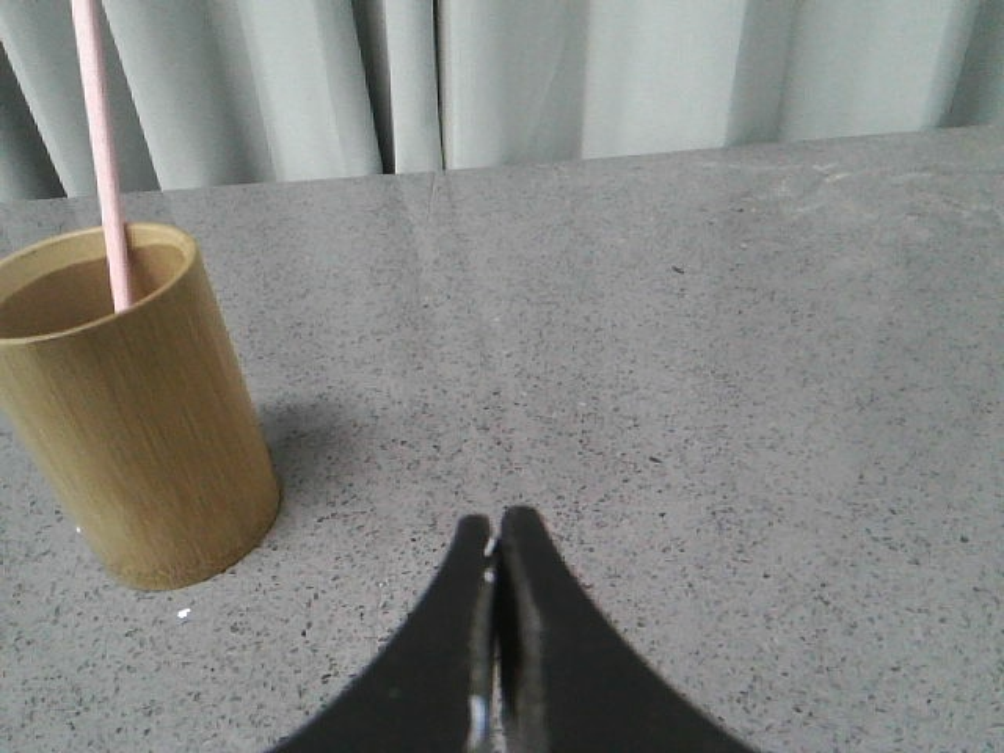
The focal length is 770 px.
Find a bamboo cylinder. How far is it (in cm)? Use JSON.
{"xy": [127, 403], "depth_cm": 26.4}
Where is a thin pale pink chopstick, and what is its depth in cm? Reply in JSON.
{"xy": [120, 259], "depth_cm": 30.1}
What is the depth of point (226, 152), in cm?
66.5
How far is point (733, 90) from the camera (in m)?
0.61
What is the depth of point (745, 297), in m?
0.46
